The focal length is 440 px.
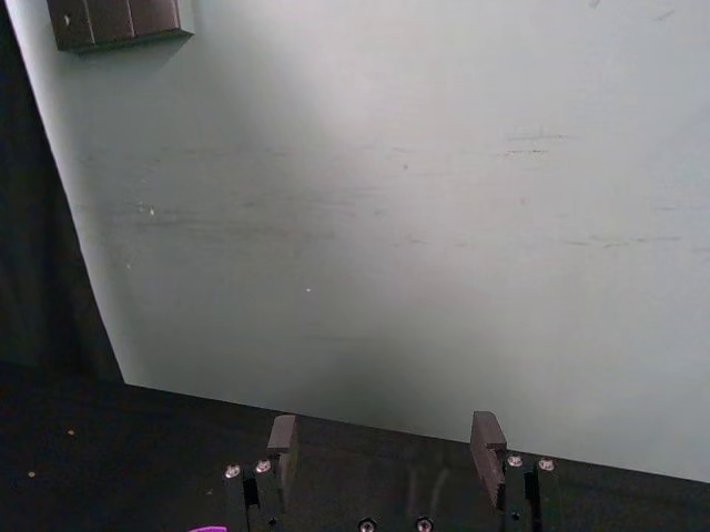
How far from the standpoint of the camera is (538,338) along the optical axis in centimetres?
66.7

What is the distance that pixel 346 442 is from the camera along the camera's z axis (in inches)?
16.83

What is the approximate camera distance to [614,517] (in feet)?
1.08

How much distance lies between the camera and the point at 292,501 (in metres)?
0.36

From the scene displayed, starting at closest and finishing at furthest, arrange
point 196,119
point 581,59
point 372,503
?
point 372,503
point 581,59
point 196,119

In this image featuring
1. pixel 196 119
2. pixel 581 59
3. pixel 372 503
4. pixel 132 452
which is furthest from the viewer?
pixel 196 119

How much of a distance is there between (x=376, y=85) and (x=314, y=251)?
0.919ft

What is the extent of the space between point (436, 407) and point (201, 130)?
0.63m

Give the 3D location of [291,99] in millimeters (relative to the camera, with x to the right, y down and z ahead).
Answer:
(-100, -265, 689)

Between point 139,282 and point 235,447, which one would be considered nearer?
point 235,447

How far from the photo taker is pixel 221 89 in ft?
2.37

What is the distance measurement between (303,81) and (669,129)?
0.51 meters

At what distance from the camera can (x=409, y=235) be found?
685 mm

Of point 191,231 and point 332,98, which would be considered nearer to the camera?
point 332,98

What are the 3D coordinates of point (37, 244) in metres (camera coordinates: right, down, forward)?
(-0.595, -0.042, 0.812)

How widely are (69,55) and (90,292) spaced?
44.0cm

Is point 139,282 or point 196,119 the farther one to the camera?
point 139,282

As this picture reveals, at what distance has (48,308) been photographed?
83.3cm

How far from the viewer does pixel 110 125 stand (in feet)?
2.67

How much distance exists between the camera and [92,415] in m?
0.49

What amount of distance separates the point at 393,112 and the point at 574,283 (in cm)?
36.2

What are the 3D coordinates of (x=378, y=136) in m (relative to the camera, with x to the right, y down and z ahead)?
(0.037, -0.197, 0.660)

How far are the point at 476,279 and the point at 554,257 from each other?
0.12m
